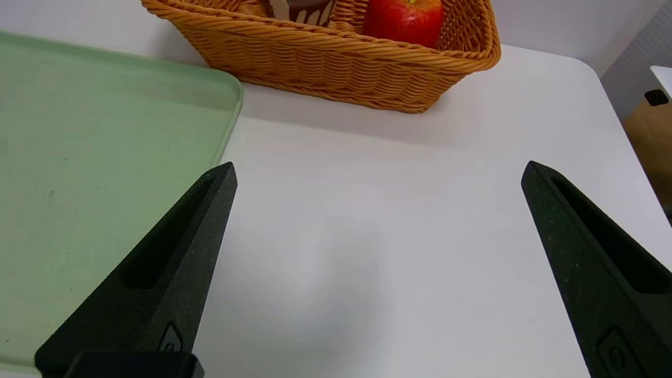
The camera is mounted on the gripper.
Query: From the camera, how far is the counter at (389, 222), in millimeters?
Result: 297 millimetres
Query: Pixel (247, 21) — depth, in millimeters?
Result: 287 millimetres
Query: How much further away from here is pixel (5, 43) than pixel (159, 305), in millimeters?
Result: 288 millimetres
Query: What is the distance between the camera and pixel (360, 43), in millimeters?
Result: 289 millimetres
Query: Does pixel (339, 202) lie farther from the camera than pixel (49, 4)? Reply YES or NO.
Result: NO
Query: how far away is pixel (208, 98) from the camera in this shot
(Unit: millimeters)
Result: 352 millimetres
